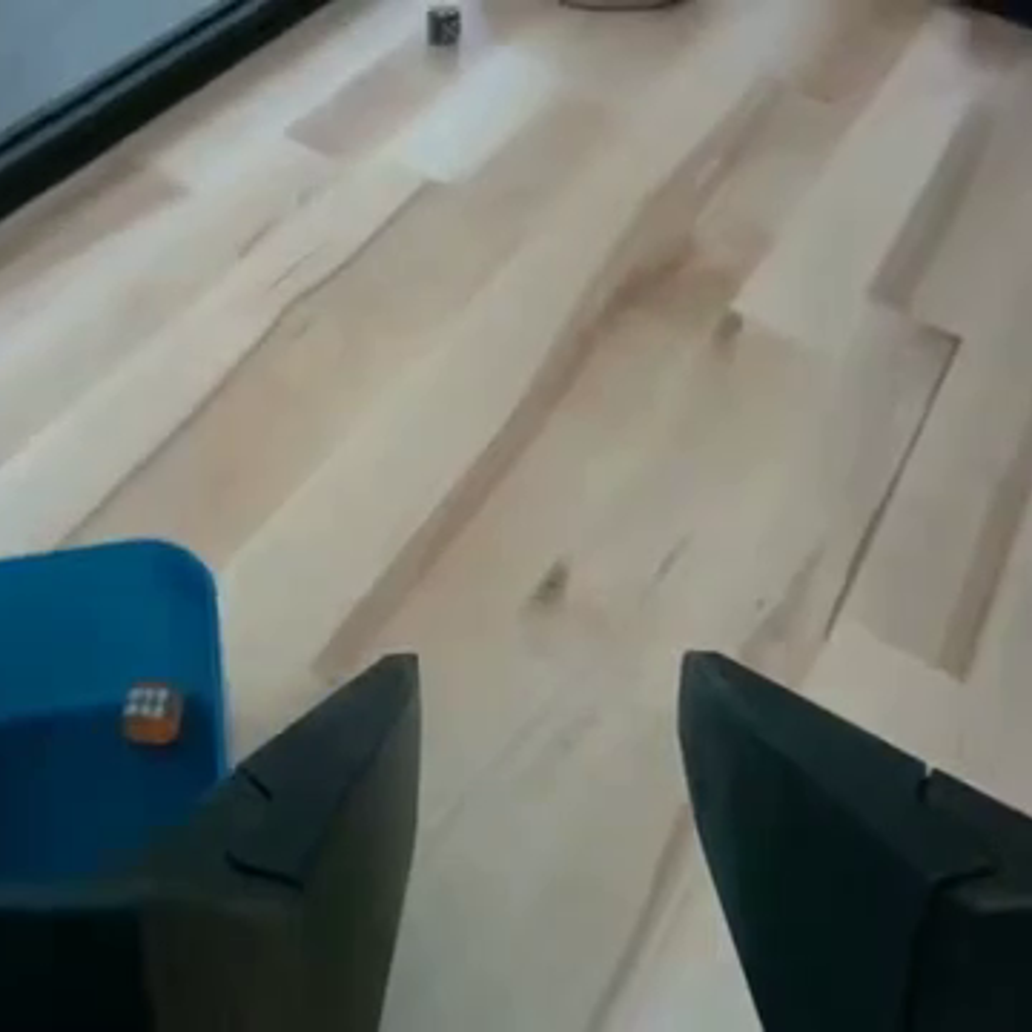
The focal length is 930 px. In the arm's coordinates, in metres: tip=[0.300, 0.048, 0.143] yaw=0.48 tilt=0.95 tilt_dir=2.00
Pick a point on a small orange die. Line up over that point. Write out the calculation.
Small orange die: pixel (156, 703)
Spot straight below the gripper: (472, 939)
Offset right in the picture: about -0.090 m
Offset up in the picture: about 0.057 m
Picture right, in the arm's axes = (cos(yaw), sin(yaw)) = (cos(0.48), sin(0.48)) = (0.887, 0.462)
Picture up, in the arm's axes = (-sin(yaw), cos(yaw)) = (-0.462, 0.887)
Move = offset right * picture right + offset up * picture up = -0.090 * (0.887, 0.462) + 0.057 * (-0.462, 0.887) = (-0.106, 0.009) m
Goal = tip + move = (0.300, 0.048) + (-0.106, 0.009) = (0.194, 0.057) m
Distance to move = sqrt((-0.106)^2 + 0.009^2) = 0.106 m
Lined up to begin with (within 0.02 m)? 0.106 >= 0.02, so no
